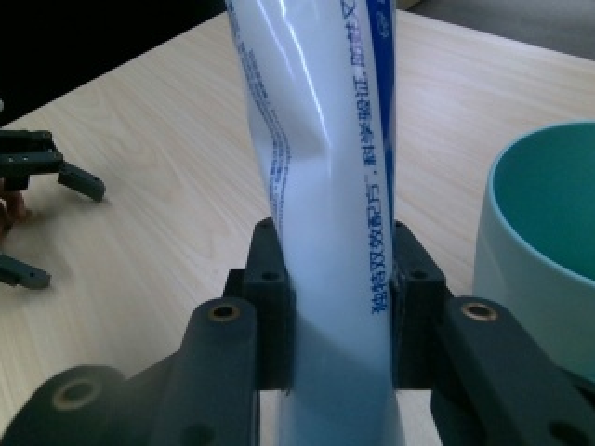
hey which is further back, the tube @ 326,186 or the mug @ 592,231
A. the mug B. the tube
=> A
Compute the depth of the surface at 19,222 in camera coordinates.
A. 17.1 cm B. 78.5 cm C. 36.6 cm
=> C
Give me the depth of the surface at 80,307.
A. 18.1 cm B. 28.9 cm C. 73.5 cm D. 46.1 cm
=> B
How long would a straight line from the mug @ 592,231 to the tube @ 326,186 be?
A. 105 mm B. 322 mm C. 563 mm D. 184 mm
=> D
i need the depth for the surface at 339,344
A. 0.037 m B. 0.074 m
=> B
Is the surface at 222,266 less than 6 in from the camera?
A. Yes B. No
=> B
